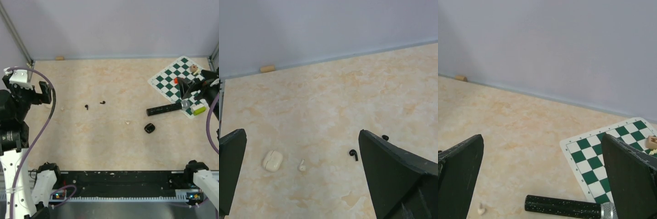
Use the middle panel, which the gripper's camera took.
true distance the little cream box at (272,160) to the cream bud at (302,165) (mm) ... 78
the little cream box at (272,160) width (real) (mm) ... 46
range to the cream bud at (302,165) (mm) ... 501
